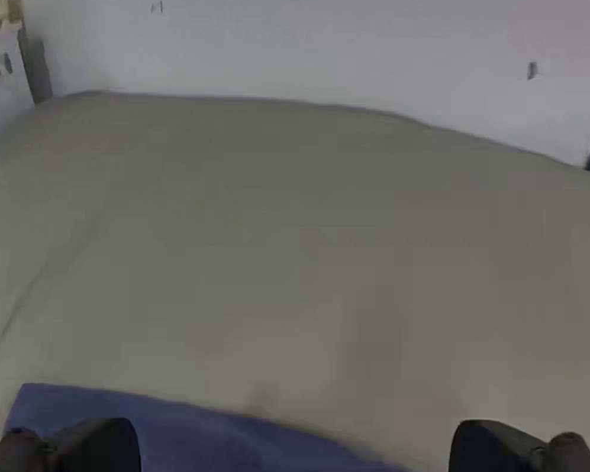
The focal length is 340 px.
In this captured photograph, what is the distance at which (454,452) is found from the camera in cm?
7.6

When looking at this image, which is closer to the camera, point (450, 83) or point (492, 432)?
point (492, 432)

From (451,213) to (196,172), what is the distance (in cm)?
35.2

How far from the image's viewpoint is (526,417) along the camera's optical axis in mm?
195

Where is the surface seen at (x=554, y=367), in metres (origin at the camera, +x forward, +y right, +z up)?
(0.227, 0.234, -0.112)

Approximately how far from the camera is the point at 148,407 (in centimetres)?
20.0

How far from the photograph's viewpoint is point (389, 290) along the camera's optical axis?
0.30 m

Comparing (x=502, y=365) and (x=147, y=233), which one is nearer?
(x=502, y=365)

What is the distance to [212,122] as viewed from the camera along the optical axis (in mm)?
633

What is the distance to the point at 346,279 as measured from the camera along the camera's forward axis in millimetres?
310

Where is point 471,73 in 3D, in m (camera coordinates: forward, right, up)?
(0.642, 0.393, 0.375)

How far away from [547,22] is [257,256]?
78.7 centimetres

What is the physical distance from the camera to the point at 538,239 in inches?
14.55

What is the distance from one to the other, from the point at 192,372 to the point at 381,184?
0.34 meters

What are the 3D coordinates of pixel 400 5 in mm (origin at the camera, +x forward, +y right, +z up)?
(612, 227, 513)

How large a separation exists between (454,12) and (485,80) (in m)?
0.17

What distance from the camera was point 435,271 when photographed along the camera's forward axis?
1.050ft

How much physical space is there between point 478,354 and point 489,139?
593mm

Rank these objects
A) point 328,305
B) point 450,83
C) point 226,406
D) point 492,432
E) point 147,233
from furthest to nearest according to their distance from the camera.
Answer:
point 450,83
point 147,233
point 328,305
point 226,406
point 492,432

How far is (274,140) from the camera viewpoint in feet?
1.83

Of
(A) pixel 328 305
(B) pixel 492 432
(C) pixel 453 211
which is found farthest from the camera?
(C) pixel 453 211

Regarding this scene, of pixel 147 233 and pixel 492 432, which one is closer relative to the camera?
pixel 492 432

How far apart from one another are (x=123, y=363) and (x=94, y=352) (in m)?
0.03
